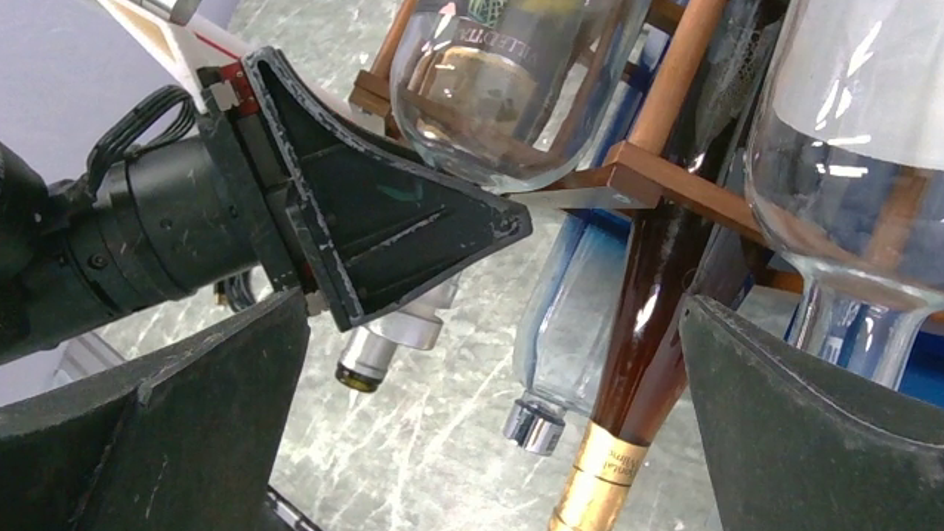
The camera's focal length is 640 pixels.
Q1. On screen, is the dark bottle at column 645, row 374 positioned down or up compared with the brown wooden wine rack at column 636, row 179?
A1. down

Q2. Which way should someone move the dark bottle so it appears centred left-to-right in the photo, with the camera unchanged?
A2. left

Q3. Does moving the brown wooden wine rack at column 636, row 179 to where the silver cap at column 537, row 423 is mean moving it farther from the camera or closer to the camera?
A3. farther

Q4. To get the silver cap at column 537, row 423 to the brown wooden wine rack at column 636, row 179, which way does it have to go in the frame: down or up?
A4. up

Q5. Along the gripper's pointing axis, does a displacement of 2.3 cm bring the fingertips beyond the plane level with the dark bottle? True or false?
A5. false

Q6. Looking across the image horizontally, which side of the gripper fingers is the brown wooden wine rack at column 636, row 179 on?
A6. right

